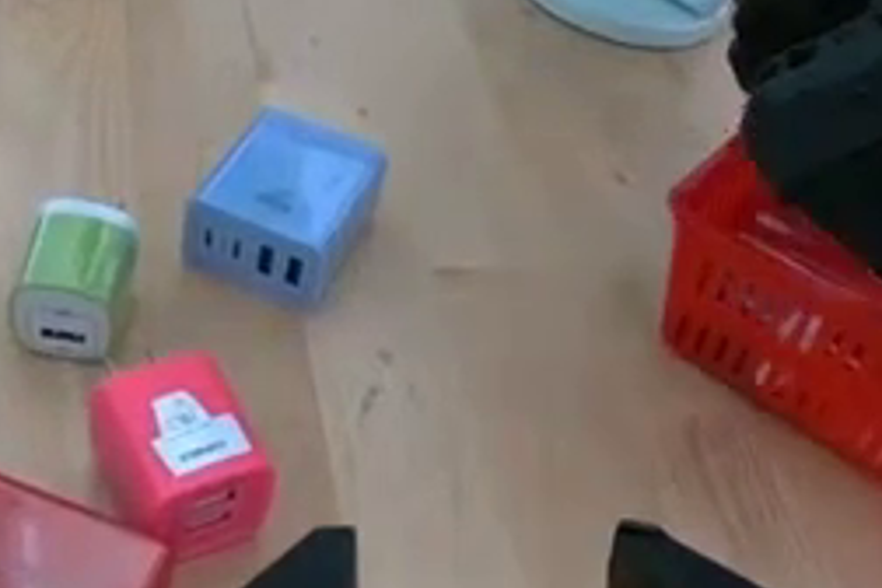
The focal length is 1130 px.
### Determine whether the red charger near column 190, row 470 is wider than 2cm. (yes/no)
Yes

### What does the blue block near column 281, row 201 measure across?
roughly 4.5cm

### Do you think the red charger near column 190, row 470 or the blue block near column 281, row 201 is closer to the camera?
The red charger is the nearer one.

